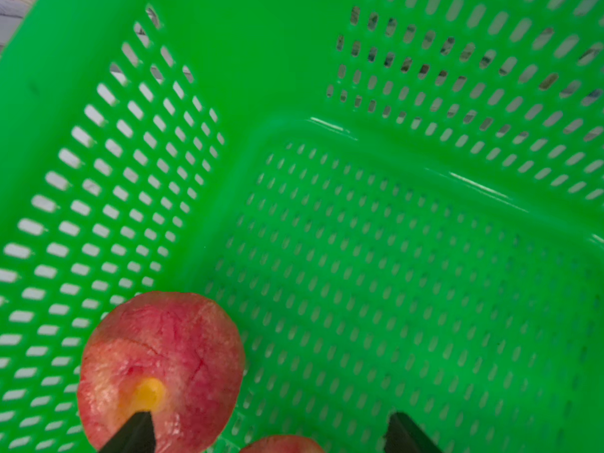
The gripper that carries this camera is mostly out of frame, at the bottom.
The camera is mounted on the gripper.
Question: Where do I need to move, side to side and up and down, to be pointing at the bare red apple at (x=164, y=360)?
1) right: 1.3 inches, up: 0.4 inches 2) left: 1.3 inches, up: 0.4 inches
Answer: 2) left: 1.3 inches, up: 0.4 inches

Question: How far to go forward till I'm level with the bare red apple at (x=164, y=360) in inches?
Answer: 0.7 inches

